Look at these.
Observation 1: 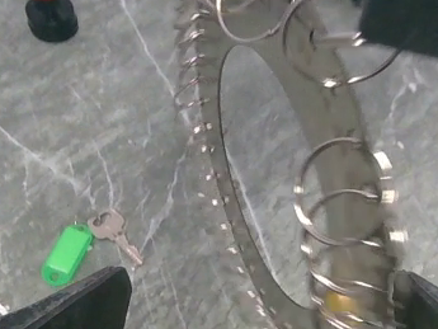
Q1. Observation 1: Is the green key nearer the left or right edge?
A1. left

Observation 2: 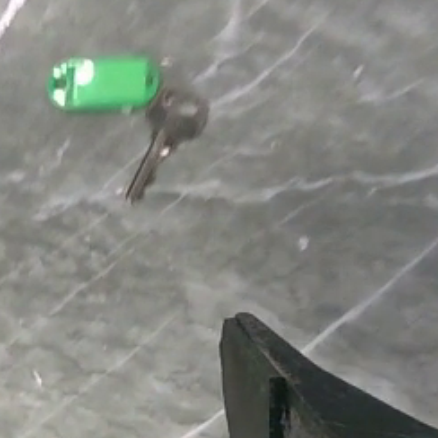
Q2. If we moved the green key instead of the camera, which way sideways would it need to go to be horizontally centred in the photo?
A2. right

